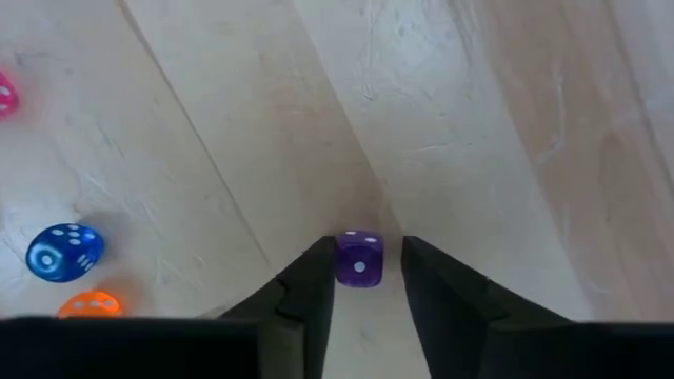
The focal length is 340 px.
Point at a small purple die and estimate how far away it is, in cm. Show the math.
Location: (359, 258)
Edges: (360, 231), (360, 287)
Span in pixels = 287 - 231 = 56 px
Real span ≈ 1.7 cm
Distance from the camera = focal length × real span / span in pixels = 340 × 1.7 / 56 = 10.3 cm
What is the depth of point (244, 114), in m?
0.104
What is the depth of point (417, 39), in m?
0.098
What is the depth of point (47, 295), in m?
0.119
